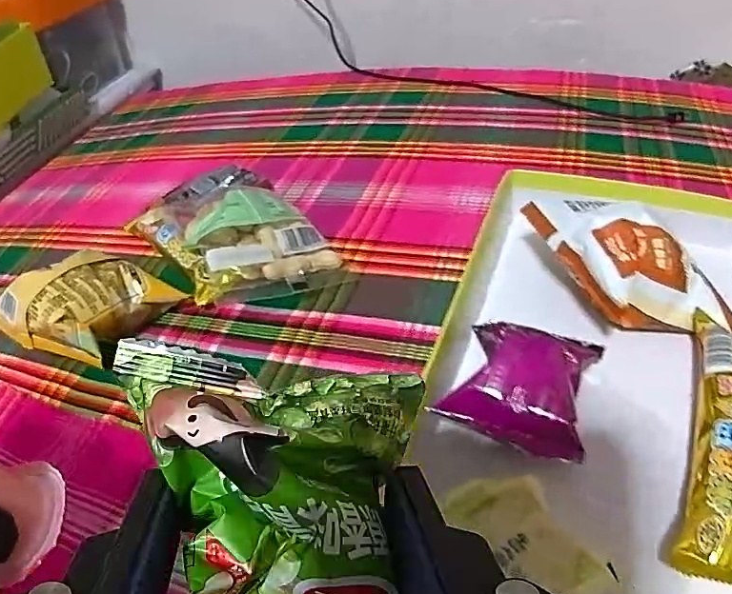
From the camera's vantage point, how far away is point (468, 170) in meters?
0.416

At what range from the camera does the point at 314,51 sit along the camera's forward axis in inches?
31.35

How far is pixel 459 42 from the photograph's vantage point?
0.725 meters

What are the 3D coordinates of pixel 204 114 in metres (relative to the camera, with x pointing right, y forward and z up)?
(-0.172, 0.605, 0.203)

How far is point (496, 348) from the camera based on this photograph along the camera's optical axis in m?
0.232

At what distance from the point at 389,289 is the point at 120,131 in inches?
17.85

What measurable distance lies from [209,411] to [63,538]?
18.5 cm

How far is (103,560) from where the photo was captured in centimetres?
8.0

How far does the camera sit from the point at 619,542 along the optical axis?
0.629 ft

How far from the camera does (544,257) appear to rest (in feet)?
1.062

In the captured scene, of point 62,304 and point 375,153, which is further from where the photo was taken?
point 375,153

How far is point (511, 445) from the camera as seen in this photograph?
0.715 feet

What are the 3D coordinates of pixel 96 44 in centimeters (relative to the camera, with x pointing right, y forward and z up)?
(-41.0, 79.5, 41.0)

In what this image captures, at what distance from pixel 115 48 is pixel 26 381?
0.729 m

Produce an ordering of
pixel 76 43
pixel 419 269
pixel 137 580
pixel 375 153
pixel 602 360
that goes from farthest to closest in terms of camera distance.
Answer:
1. pixel 76 43
2. pixel 375 153
3. pixel 419 269
4. pixel 602 360
5. pixel 137 580

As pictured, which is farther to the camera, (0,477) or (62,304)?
(62,304)

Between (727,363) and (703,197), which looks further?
(703,197)

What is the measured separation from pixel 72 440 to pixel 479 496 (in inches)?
8.14

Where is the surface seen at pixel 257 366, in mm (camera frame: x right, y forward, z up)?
(-55, 296, -35)

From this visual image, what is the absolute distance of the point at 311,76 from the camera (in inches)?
25.06

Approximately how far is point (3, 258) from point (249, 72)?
53.5cm

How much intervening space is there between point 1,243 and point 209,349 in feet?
0.977

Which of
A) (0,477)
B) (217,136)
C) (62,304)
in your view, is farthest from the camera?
(217,136)
